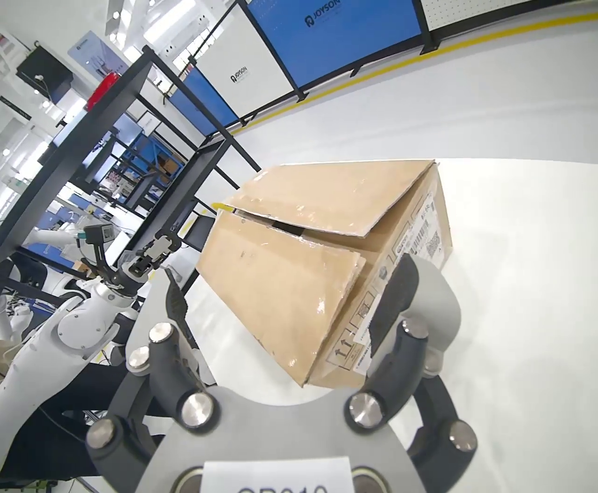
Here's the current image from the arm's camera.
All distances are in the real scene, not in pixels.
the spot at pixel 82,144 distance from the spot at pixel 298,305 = 84.9 centimetres.
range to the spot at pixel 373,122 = 167.3 centimetres.
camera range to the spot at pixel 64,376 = 39.0 centimetres.
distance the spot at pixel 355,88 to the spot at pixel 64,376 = 271.2 centimetres.
